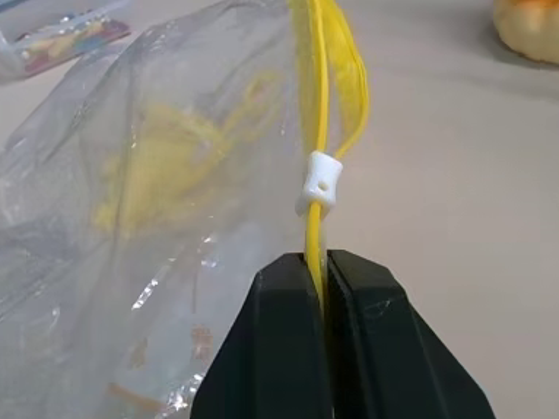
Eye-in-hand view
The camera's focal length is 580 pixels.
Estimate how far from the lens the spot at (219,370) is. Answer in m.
0.070 m
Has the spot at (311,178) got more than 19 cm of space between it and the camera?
no
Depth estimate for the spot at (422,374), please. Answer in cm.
6.5 cm
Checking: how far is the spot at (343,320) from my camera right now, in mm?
76 mm
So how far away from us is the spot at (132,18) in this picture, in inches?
17.1 in
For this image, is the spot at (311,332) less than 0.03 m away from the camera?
no
